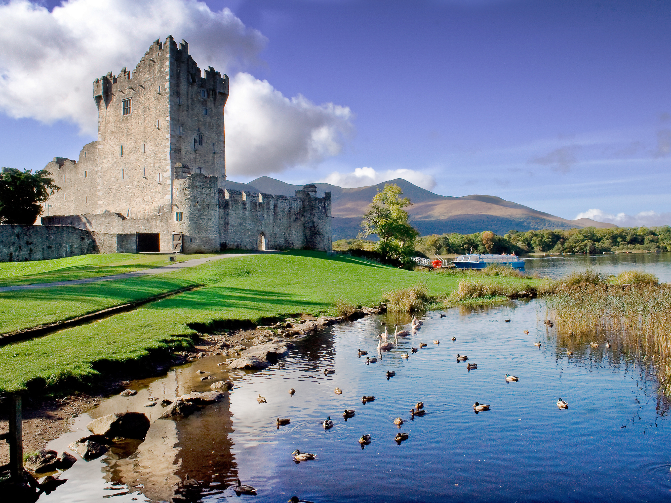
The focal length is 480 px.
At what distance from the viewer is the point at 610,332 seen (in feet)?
58.9

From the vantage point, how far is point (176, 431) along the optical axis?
928 cm

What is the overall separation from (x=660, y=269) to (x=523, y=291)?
30.6 metres

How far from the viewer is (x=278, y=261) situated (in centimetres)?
3714

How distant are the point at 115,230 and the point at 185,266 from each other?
17.1 meters

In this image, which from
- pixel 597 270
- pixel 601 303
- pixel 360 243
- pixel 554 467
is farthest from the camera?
pixel 360 243

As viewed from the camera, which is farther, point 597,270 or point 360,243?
point 360,243

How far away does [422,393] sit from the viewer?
37.3ft

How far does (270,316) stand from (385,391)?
940cm

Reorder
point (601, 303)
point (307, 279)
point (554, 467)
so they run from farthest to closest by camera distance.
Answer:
point (307, 279) > point (601, 303) > point (554, 467)

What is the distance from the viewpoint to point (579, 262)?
7632cm

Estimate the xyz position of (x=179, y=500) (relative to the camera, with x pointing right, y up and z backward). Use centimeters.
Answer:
(-225, -360, -698)

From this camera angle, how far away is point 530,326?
19934mm

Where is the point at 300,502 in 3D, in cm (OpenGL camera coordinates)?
(-51, -366, -697)

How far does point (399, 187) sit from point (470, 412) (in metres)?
53.9

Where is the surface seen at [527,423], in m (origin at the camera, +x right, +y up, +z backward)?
(3.95, -3.53, -9.68)

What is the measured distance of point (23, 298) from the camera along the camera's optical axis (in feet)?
58.7

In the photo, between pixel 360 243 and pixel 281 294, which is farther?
pixel 360 243

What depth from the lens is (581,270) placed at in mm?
50231

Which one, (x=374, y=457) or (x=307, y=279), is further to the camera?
(x=307, y=279)

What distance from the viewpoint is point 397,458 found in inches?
324

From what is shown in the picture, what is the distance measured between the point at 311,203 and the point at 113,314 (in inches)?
1424

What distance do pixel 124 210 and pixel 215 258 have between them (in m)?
20.2
